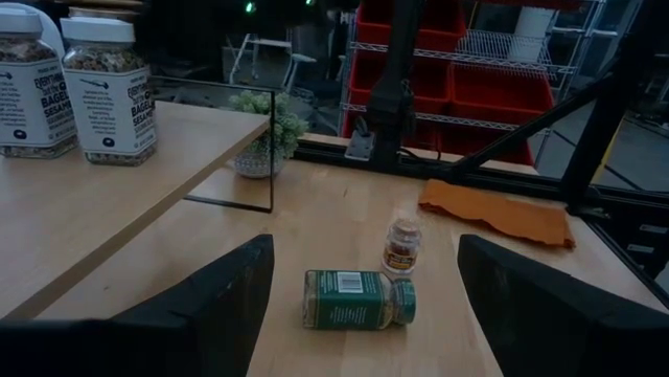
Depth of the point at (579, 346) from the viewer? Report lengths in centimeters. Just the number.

6.1

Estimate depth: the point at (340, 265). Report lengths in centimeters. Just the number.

41.7

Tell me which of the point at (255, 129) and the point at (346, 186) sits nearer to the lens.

point at (255, 129)

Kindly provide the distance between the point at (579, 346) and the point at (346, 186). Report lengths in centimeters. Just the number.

55.1

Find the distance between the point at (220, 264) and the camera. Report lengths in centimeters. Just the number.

8.3

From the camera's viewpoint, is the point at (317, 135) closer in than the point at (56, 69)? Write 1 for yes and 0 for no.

0

